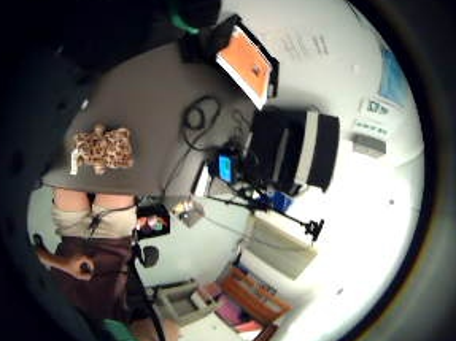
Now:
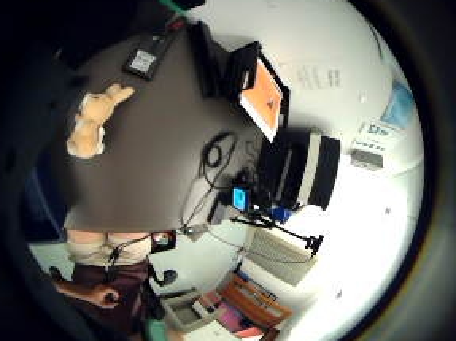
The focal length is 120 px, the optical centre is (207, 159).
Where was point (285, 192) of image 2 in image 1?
[282, 174]
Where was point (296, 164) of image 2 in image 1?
[293, 143]
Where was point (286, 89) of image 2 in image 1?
[275, 61]
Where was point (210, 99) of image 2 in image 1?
[191, 63]
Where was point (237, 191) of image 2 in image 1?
[223, 159]
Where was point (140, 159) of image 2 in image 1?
[118, 114]
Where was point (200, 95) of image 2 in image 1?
[180, 60]
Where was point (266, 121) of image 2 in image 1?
[253, 88]
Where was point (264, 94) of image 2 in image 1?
[247, 59]
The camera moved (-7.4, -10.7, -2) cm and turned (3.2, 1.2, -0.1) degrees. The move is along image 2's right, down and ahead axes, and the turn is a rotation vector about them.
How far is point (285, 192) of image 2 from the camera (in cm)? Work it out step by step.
In image 1: (282, 174)
Lens distortion: too large to triangulate
Depth by eye ≈ 78.2 cm
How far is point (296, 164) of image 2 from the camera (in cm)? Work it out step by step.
In image 1: (293, 143)
Lens distortion: too large to triangulate
Depth by eye ≈ 76.2 cm
